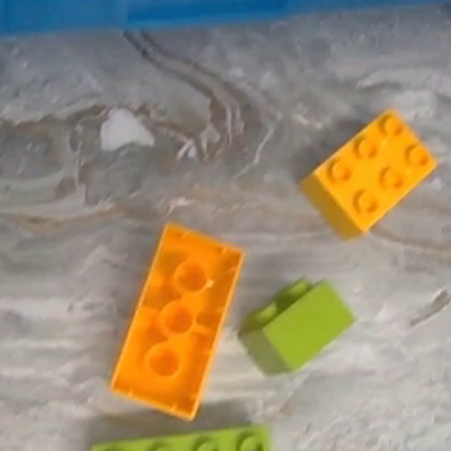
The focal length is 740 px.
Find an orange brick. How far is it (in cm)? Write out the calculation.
Position in the image: (179, 318)
Edges: (150, 405), (206, 237)
Apparent span = √((206 - 150)² + (405 - 237)²) = 177 px
Actual span ≈ 6.3 cm
Depth = focal length × actual span / apparent span = 740 × 6.3 / 177 = 26.3 cm
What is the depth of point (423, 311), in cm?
31.0
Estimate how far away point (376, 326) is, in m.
0.304
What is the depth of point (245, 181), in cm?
30.6
